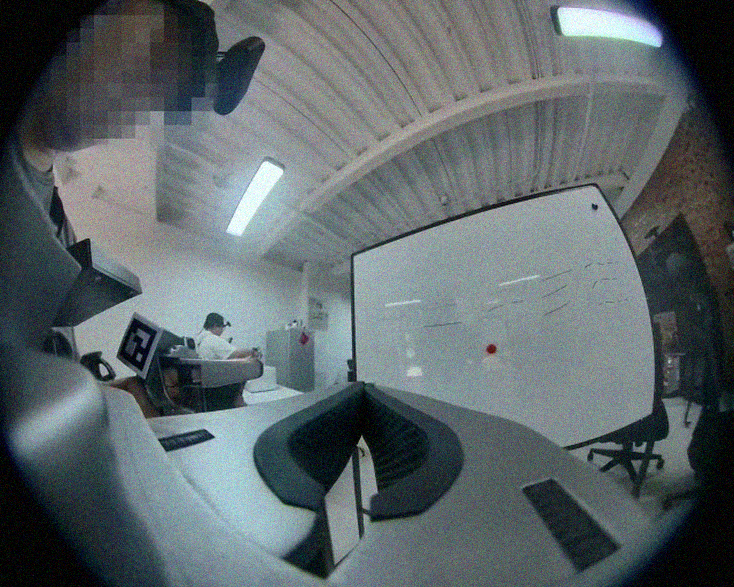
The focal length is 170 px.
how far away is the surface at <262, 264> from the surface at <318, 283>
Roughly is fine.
About 1.3 metres.
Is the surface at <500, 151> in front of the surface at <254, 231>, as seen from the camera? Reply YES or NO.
YES.
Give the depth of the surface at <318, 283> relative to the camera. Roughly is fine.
About 3.8 metres.
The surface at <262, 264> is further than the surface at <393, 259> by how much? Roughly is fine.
About 2.2 metres.
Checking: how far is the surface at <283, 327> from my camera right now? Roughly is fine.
About 2.9 metres.
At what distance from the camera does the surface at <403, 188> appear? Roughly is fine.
About 2.1 metres.
